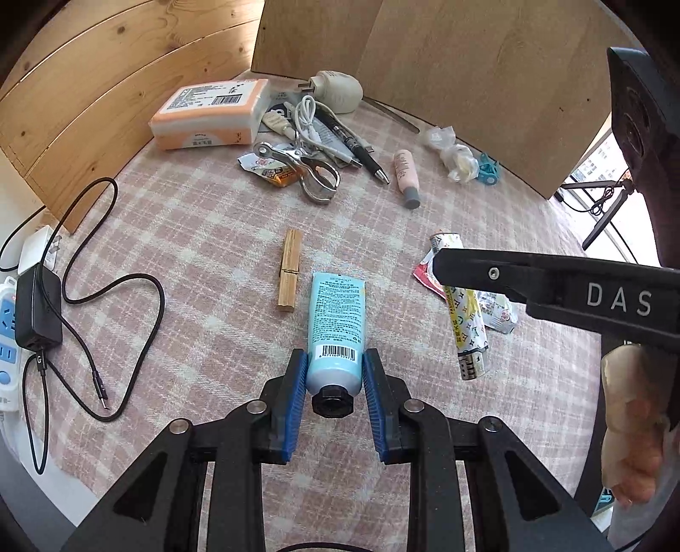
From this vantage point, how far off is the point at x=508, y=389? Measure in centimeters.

19cm.

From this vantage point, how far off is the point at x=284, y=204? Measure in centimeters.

21cm.

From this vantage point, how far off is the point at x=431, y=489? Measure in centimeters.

5cm.

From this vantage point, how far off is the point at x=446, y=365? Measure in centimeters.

18cm.

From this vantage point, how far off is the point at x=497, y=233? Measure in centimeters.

26cm.

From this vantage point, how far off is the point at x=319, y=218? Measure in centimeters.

21cm.

